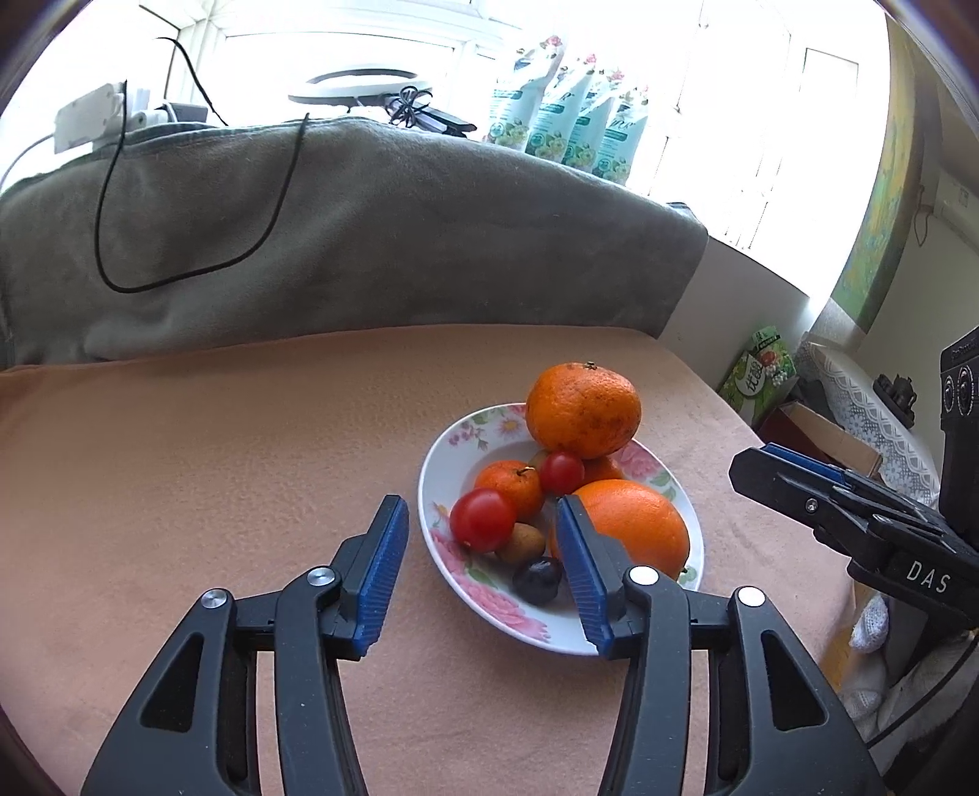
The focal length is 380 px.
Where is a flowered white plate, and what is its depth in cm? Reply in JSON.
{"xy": [491, 435], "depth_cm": 24.9}
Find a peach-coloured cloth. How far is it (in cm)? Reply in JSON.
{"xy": [253, 493], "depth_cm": 19.1}
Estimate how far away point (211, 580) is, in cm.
14.3
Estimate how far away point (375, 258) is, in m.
0.270
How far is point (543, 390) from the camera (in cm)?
21.9
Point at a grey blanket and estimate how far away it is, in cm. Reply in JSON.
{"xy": [399, 228], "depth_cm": 26.2}
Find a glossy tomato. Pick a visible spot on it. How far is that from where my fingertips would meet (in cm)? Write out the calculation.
Where the fingertips would meet: pixel (482, 505), depth ≈ 13.1 cm
Glossy tomato: pixel (484, 518), depth ≈ 17.5 cm
Forward = object depth − fingertip depth = 17.5 − 13.1 = 4.4 cm
Right of the fingertips ≈ 0.1 cm
Down from the fingertips ≈ 1.8 cm
Total distance = √(forward² + right² + down²) = √(4.4² + 0.1² + 1.8²) = 4.8 cm
